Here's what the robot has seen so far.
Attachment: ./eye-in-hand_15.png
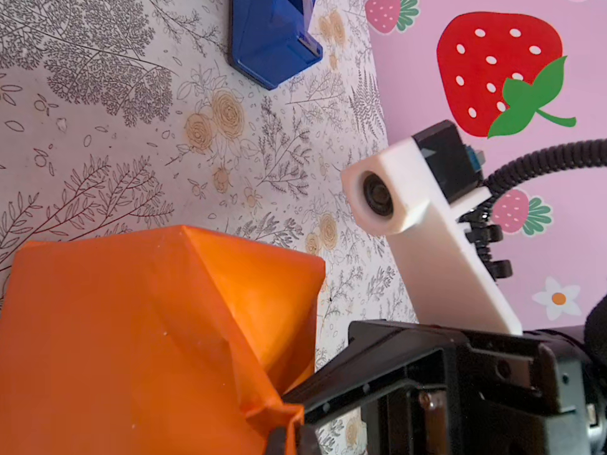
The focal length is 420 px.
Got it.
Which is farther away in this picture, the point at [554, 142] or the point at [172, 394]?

The point at [554, 142] is farther.

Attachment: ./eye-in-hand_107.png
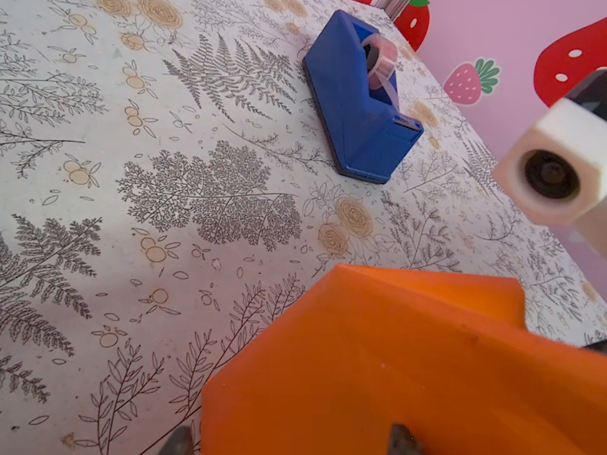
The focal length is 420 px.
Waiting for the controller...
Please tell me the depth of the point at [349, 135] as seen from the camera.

The camera is 37.6 cm from the point at [349, 135].

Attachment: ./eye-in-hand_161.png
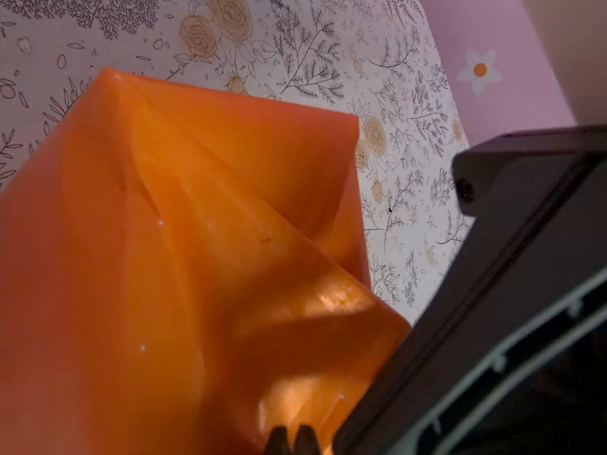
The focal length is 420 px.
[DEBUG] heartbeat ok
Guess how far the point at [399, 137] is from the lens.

Maybe 45.4 cm.

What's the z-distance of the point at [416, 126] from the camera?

Around 49.2 cm.

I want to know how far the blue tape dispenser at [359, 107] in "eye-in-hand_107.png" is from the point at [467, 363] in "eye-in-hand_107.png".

About 31.0 cm apart.

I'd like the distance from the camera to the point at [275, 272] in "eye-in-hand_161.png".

Approximately 9.9 cm.

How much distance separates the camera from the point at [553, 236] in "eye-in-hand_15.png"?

Estimated at 64.2 cm.

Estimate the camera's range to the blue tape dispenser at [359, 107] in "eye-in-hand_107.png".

It's 36.9 cm away.

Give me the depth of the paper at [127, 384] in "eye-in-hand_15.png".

Roughly 12.8 cm from the viewpoint.

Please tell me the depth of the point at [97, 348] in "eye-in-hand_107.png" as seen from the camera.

Maybe 19.8 cm.

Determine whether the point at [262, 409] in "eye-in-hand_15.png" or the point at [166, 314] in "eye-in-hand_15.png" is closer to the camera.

The point at [262, 409] in "eye-in-hand_15.png" is nearer.

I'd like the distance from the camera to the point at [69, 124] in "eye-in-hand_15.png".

I'd say 23.6 cm.

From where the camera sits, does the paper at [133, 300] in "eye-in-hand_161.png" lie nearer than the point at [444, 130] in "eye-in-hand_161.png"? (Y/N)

Y

